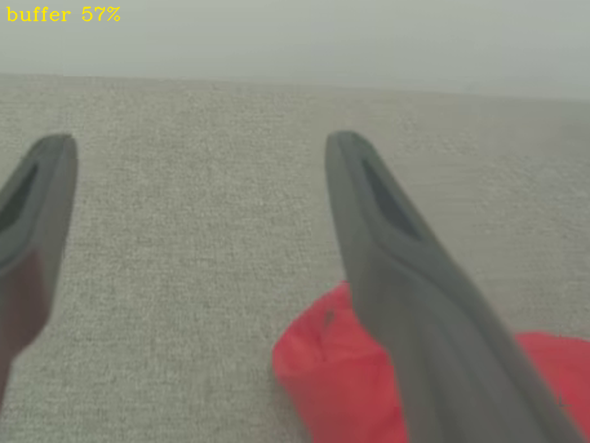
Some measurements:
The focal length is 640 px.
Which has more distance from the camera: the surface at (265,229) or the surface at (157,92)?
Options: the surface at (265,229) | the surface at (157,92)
the surface at (157,92)
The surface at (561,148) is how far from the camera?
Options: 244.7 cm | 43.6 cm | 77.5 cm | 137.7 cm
43.6 cm
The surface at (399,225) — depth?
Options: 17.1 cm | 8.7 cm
8.7 cm
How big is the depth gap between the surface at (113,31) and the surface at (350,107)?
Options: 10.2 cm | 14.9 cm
14.9 cm
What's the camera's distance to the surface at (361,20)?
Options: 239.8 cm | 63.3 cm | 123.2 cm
63.3 cm
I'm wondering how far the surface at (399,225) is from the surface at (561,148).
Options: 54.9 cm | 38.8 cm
38.8 cm
